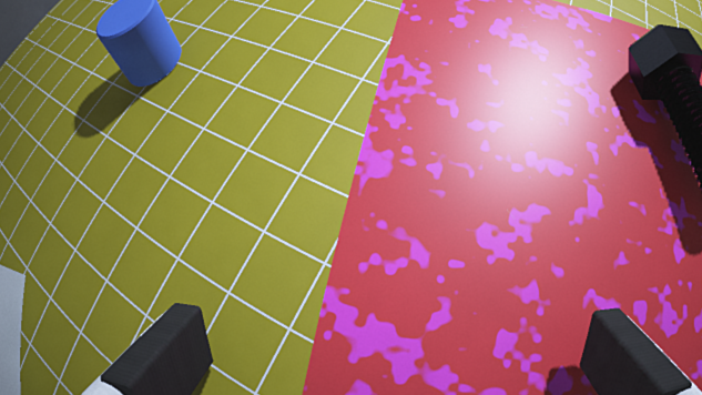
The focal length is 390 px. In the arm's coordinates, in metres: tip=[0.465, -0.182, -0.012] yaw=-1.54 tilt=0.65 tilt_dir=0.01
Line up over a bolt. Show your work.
Bolt: at (685, 101)
Spot straight below the gripper: (395, 351)
Gap right in the image ≈ 0.111 m
Gap up in the image ≈ 0.081 m
Image right, in the arm's axes = (cos(yaw), sin(yaw)) = (cos(-1.54), sin(-1.54)) = (0.031, -1.000)
Image up, in the arm's axes = (-sin(yaw), cos(yaw)) = (1.000, 0.031)
Move = gap right × image right + gap up × image up = 0.111 × (0.031, -1.000) + 0.081 × (1.000, 0.031) = (0.084, -0.108) m
Goal = tip + move = (0.465, -0.182) + (0.084, -0.108) = (0.549, -0.290) m
Length of the move = √(0.084² + (-0.108)²) = 0.137 m
Lined up already (within 0.02 m)? 0.137 ≥ 0.02, so no
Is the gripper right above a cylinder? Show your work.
Cylinder: at (139, 39)
Spot straight below the gripper: (395, 351)
Gap right in the image ≈ -0.103 m
Gap up in the image ≈ 0.101 m
Image right, in the arm's axes = (cos(yaw), sin(yaw)) = (cos(-1.54), sin(-1.54)) = (0.031, -1.000)
Image up, in the arm's axes = (-sin(yaw), cos(yaw)) = (1.000, 0.031)
Move = gap right × image right + gap up × image up = -0.103 × (0.031, -1.000) + 0.101 × (1.000, 0.031) = (0.098, 0.106) m
Goal = tip + move = (0.465, -0.182) + (0.098, 0.106) = (0.563, -0.076) m
Length of the move = √(0.098² + 0.106²) = 0.144 m
Lined up (within 0.02 m)? 0.144 ≥ 0.02, so no
